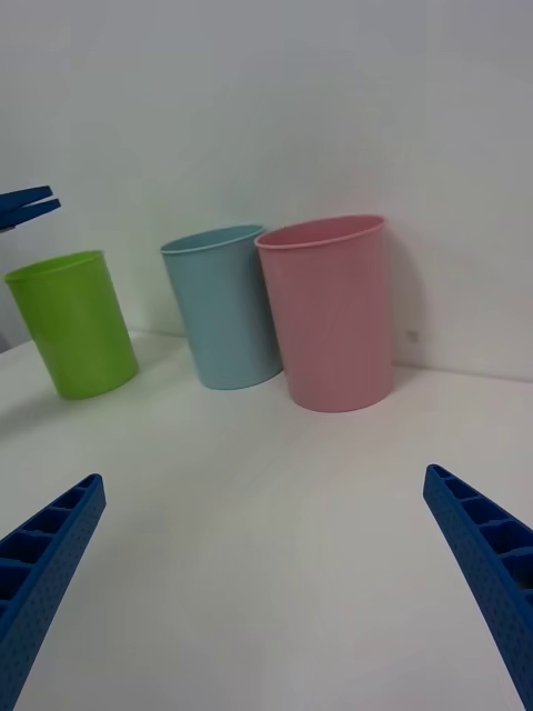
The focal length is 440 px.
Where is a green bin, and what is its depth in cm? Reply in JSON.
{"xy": [76, 323], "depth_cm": 67.5}
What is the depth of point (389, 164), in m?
0.496
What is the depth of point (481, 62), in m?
0.396
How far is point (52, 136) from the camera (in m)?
0.837
